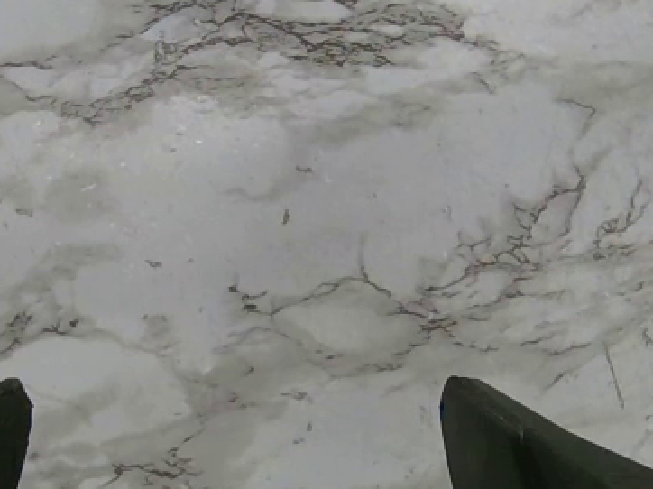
<question>Roughly how far is the spot at pixel (266,266) from the spot at pixel (92,307) in the actual scene?</question>
<answer>7 cm</answer>
<question>What depth does the camera see the spot at pixel (92,307) at?</question>
<answer>28 cm</answer>
<question>How far does the spot at pixel (486,170) lie from the point of view of this shot?</question>
<answer>29 cm</answer>
<question>what is distance between the worktop at (228,136) and the spot at pixel (563,313)</question>
<answer>16 cm</answer>
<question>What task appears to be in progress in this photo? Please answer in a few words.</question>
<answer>No clear task; viewing a bare surface</answer>
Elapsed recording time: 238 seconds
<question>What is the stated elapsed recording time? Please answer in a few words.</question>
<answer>238 seconds</answer>
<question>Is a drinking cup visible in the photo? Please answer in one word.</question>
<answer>No</answer>
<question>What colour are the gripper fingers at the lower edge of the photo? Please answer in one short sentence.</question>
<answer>The gripper fingers are black.</answer>
